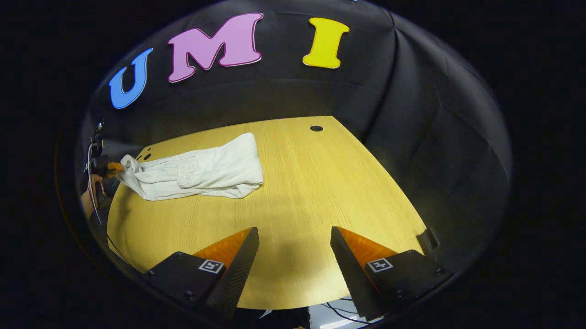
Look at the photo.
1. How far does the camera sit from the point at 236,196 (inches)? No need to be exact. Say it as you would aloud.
fourteen inches
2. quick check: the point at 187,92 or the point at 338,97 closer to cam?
the point at 187,92
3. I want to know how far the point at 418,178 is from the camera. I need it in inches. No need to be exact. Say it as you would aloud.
twenty-two inches
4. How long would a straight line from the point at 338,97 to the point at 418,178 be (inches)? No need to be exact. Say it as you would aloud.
twenty-five inches
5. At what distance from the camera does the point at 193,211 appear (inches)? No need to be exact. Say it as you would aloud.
twelve inches
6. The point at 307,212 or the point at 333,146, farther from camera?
the point at 333,146
